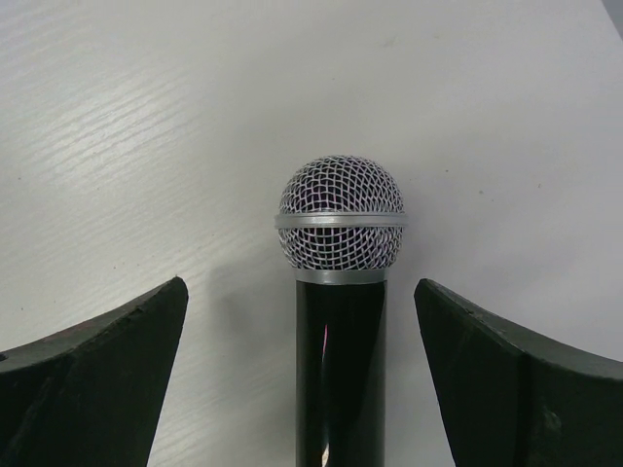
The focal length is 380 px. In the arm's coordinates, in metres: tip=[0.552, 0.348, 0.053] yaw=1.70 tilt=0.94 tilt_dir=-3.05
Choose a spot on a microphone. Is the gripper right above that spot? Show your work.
Microphone: at (341, 221)
Where the gripper would land: (301, 288)
Gap right in the image ~ 0.011 m
Gap up in the image ~ 0.024 m
Image right, in the arm's axes = (cos(yaw), sin(yaw)) = (cos(1.70), sin(1.70)) = (-0.129, 0.992)
Image up, in the arm's axes = (-sin(yaw), cos(yaw)) = (-0.992, -0.129)
Move = gap right * image right + gap up * image up = 0.011 * (-0.129, 0.992) + 0.024 * (-0.992, -0.129) = (-0.025, 0.008) m
New position = tip + move = (0.552, 0.348) + (-0.025, 0.008) = (0.527, 0.356) m
Distance to move = sqrt((-0.025)**2 + 0.008**2) = 0.026 m
Lined up (within 0.02 m)? 0.026 >= 0.02, so no
